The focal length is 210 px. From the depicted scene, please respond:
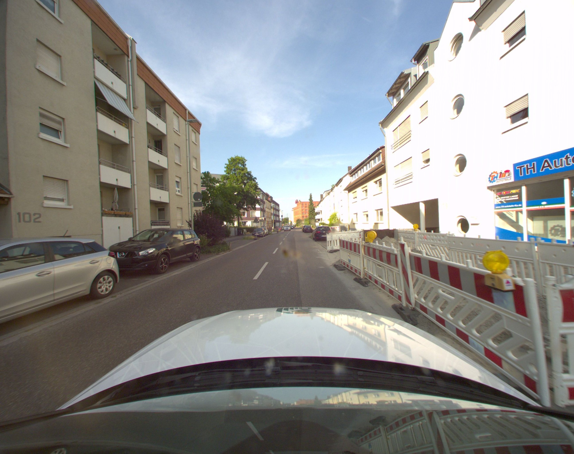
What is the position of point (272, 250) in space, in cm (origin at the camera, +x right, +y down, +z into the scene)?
(-121, 157, 1369)

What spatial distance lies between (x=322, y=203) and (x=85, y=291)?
68.9 meters

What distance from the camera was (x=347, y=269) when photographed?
7255 millimetres

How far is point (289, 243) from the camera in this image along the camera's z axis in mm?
18379

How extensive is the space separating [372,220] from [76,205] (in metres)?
21.9

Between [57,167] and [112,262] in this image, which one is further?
[57,167]

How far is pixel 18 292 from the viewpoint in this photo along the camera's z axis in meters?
3.47

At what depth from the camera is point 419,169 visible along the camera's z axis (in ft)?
43.3

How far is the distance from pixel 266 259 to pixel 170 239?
4.22 m

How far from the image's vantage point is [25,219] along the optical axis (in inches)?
320

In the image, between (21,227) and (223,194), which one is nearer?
(21,227)

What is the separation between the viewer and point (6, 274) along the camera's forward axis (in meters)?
3.41

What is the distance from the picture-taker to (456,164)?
34.0 ft

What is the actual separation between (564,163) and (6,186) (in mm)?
18103

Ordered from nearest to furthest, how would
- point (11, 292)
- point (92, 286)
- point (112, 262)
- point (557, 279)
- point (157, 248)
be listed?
point (557, 279) < point (11, 292) < point (92, 286) < point (112, 262) < point (157, 248)

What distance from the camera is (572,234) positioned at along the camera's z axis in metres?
7.35

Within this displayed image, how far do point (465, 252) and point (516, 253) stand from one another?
1218 millimetres

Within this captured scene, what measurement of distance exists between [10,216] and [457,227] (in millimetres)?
18458

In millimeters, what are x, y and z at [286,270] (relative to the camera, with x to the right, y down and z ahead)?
(-162, 1526, 7368)

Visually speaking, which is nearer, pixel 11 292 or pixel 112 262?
pixel 11 292

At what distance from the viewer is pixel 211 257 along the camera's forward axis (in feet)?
38.5

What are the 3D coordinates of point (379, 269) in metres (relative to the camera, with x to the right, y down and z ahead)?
(1.98, 0.97, 4.80)

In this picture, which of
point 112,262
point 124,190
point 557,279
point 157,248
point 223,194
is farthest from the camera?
point 223,194
